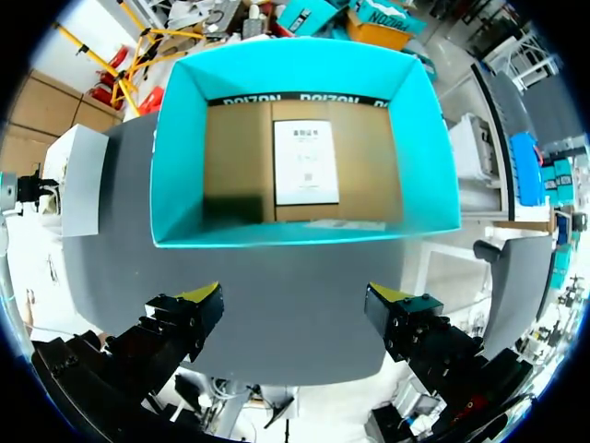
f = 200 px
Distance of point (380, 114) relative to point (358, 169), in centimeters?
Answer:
About 13.9 centimeters.
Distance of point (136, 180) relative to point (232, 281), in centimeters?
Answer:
About 33.4 centimeters.
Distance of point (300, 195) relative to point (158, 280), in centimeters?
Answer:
About 36.7 centimeters.
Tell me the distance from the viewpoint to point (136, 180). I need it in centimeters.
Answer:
I'd estimate 34.6 centimeters.
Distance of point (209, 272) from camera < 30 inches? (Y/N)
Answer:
Y
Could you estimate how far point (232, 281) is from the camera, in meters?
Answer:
Somewhere near 0.349 meters.
